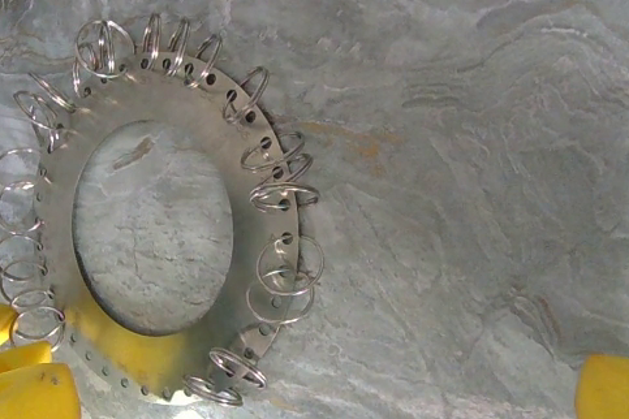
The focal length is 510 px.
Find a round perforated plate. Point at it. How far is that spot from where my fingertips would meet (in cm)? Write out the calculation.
Where the fingertips would meet: pixel (327, 385), depth ~ 9.3 cm
Round perforated plate: pixel (147, 367), depth ~ 20.4 cm
Ahead = object depth - fingertip depth = 20.4 - 9.3 = 11.1 cm
Right of the fingertips ~ -7.1 cm
Down from the fingertips ~ 3.5 cm
Total distance = sqrt(ahead**2 + right**2 + down**2) = sqrt(11.1**2 + (-7.1)**2 + 3.5**2) = 13.6 cm
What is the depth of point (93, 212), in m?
0.219
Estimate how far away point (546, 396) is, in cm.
14.0
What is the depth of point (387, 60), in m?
0.159
